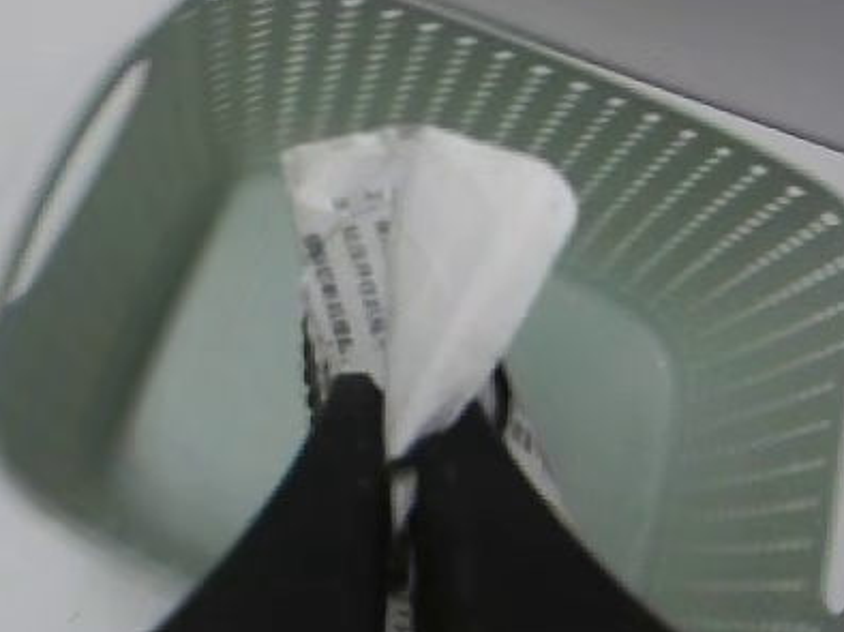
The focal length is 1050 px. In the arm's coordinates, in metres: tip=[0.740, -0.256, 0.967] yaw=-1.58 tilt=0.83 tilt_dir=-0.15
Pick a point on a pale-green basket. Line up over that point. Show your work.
Pale-green basket: at (731, 178)
Spot straight below the gripper: (298, 589)
Offset right in the image ≈ 0.108 m
Offset up in the image ≈ 0.099 m
Image right, in the arm's axes = (cos(yaw), sin(yaw)) = (cos(-1.58), sin(-1.58)) = (-0.009, -1.000)
Image up, in the arm's axes = (-sin(yaw), cos(yaw)) = (1.000, -0.009)
Move = offset right · image right + offset up · image up = 0.108 · (-0.009, -1.000) + 0.099 · (1.000, -0.009) = (0.098, -0.109) m
New position = tip + move = (0.740, -0.256) + (0.098, -0.109) = (0.838, -0.365) m
Length of the move = √(0.098² + (-0.109)²) = 0.147 m
Lined up before the move (within 0.02 m)? 0.147 ≥ 0.02, so no
